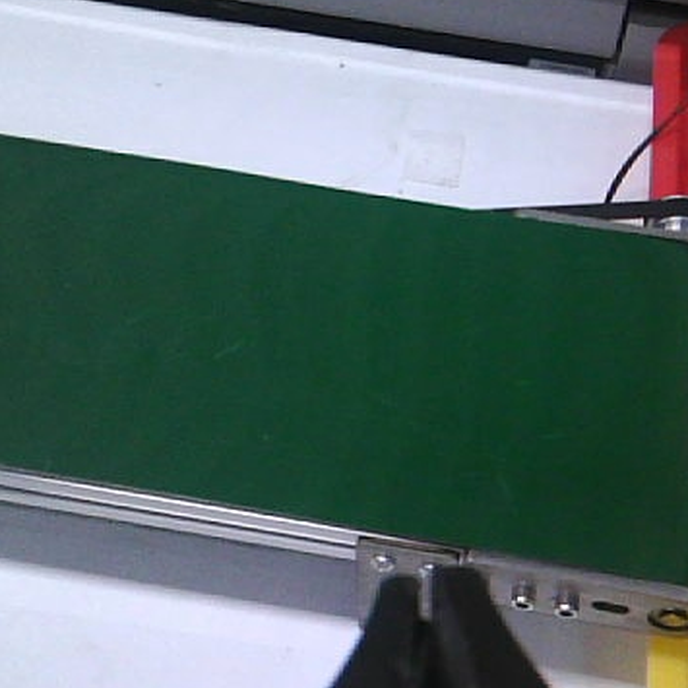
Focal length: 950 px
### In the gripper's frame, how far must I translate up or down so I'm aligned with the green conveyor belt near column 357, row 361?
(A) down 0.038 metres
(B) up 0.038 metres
(A)

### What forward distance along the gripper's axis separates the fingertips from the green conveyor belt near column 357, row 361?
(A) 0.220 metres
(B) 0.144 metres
(A)

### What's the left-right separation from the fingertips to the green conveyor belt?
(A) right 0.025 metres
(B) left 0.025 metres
(B)

